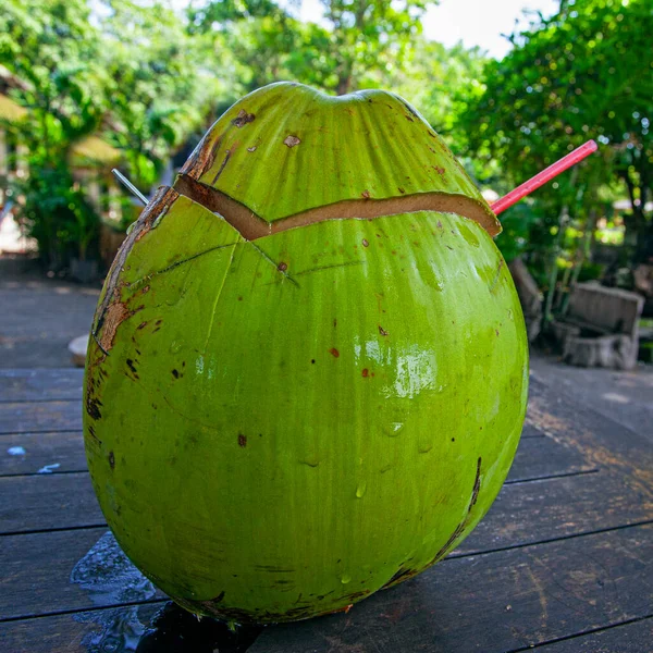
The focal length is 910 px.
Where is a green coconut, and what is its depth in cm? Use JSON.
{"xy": [306, 362], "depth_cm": 35.7}
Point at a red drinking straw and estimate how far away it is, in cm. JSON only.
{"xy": [543, 176], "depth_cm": 44.0}
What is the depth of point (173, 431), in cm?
36.5
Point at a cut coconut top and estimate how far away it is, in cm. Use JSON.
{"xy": [324, 161], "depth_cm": 37.9}
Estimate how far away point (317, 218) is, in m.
0.37
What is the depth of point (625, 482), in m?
0.59
